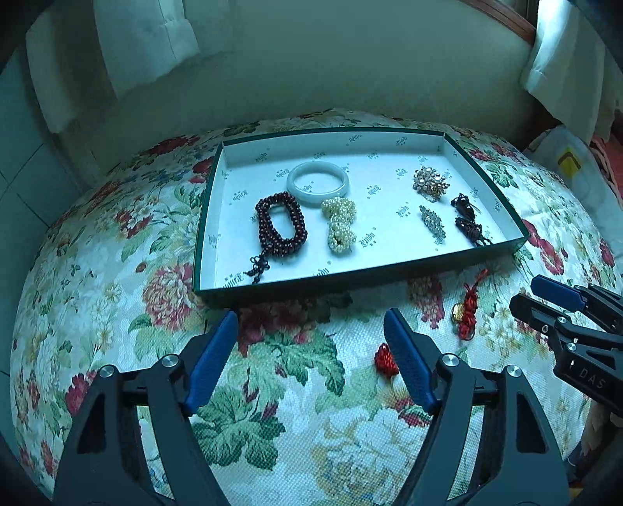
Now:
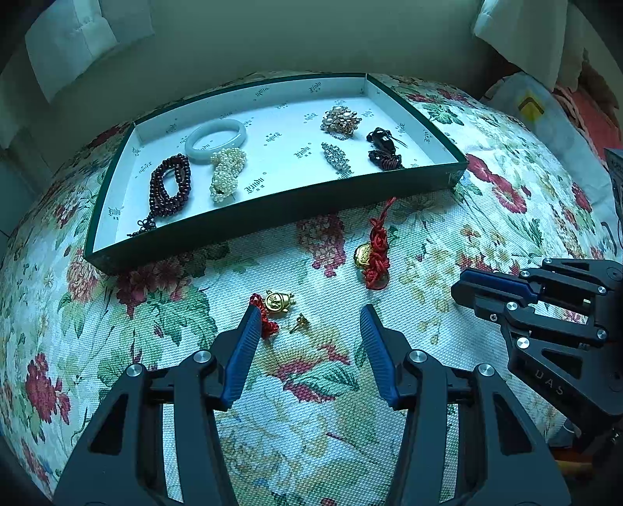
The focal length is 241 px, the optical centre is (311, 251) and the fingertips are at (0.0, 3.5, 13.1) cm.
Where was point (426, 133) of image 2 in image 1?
[497, 203]
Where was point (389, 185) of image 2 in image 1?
[476, 256]
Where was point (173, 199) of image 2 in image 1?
[291, 242]
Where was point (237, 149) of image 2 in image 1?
[348, 200]
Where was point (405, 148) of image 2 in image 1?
[479, 215]
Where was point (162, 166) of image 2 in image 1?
[268, 202]
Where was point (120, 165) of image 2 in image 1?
[214, 188]
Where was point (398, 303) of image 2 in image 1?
[477, 350]
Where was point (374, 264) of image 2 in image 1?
[467, 321]
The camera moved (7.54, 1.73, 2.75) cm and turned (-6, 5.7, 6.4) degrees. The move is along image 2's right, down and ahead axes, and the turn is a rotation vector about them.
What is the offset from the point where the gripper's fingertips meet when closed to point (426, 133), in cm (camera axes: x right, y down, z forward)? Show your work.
Same point in image 1: (497, 203)
Lens distortion: too large to triangulate
Estimated depth ≈ 21.3 cm
Right of the camera ≈ 12.4 cm
Down from the camera ≈ -12.6 cm
Offset = (right, down, depth) - fingertips = (12.4, -12.6, 21.3) - (0.0, 3.5, 13.1) = (12.4, -16.1, 8.2) cm
Between the fingers? no
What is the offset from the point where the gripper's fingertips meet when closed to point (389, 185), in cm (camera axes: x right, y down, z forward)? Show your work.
Same point in image 1: (476, 256)
Lens distortion: too large to triangulate
Estimated depth ≈ 17.0 cm
Right of the camera ≈ 5.9 cm
Down from the camera ≈ -5.0 cm
Offset = (right, down, depth) - fingertips = (5.9, -5.0, 17.0) - (0.0, 3.5, 13.1) = (5.9, -8.5, 3.9) cm
Between the fingers? no
